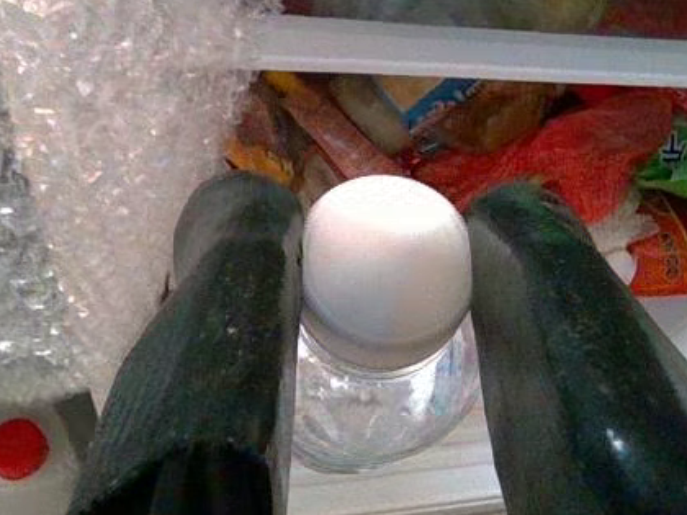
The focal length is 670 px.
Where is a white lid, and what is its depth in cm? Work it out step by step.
Pixel: (386, 262)
Edge pixels: (386, 177), (386, 368)
Size in pixels = 368 - 177 = 191 px
Actual size ≈ 2.7 cm
Distance from the camera = focal length · actual size / size in pixels = 670 · 2.7 / 191 = 9.5 cm
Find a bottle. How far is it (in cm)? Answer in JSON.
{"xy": [416, 273], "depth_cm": 9.1}
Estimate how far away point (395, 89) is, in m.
0.501
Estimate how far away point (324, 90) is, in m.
0.512
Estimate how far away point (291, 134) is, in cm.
48.9
